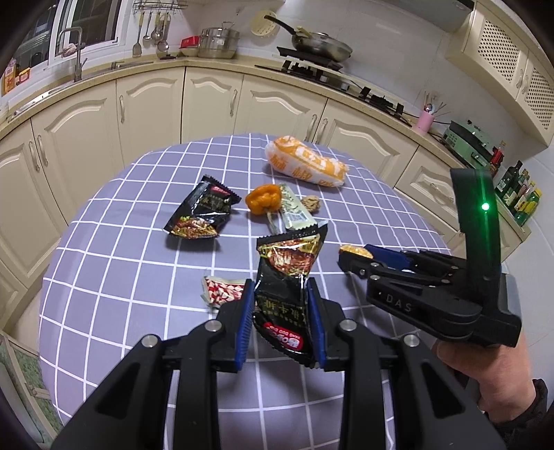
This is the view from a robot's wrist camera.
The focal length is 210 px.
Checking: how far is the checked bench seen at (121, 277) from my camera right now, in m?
~0.143 m.
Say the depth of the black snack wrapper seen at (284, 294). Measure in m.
~0.112 m.
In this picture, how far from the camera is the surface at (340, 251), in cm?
~20.6 cm.
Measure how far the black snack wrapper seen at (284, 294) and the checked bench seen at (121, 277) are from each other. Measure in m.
~0.141 m.
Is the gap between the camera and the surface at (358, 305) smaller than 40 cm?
Yes.
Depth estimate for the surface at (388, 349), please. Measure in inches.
~2.5 in.
